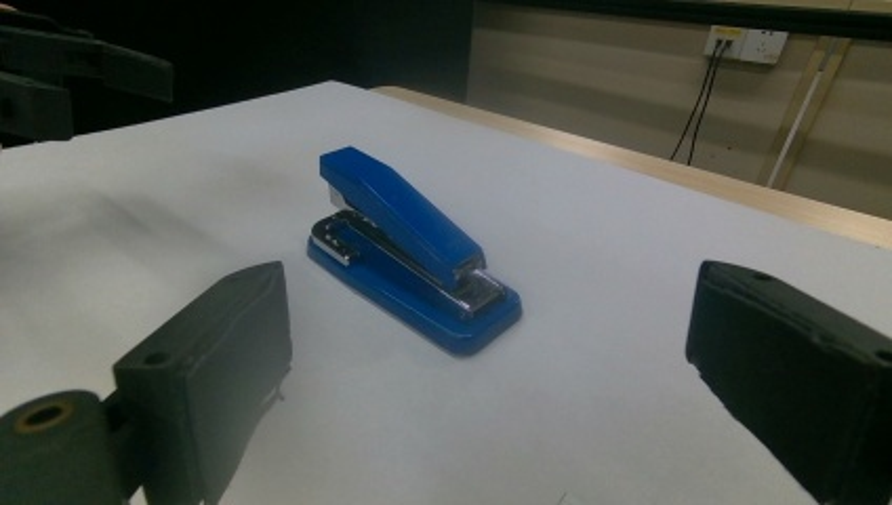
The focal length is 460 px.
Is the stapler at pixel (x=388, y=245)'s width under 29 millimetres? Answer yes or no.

No

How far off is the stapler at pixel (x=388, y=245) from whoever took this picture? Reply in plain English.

It's about 245 millimetres away.

